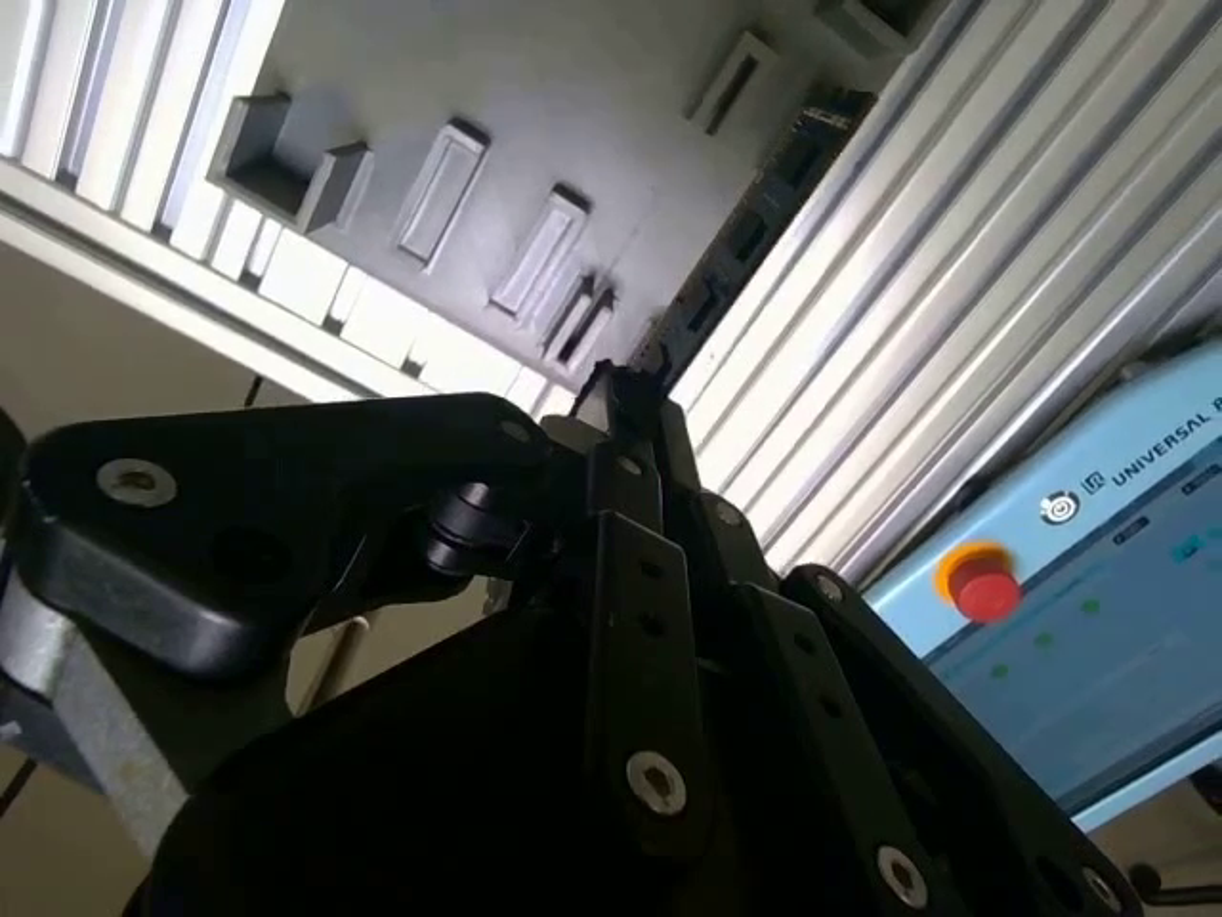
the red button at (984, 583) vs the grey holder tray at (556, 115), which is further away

the red button

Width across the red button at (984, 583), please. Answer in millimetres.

Close to 26mm.

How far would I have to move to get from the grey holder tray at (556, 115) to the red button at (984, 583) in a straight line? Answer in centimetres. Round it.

Approximately 27cm.

